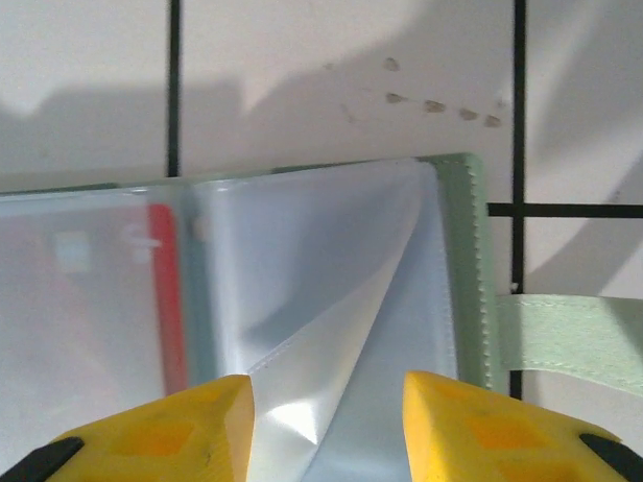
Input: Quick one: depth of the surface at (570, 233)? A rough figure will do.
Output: 12 centimeters
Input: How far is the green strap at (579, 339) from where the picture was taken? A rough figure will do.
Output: 12 centimeters
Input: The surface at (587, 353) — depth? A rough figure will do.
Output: 12 centimeters
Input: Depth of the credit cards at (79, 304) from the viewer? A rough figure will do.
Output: 11 centimeters
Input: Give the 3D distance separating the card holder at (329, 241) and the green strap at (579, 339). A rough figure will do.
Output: 8 centimeters
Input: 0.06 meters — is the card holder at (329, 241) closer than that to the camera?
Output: nope
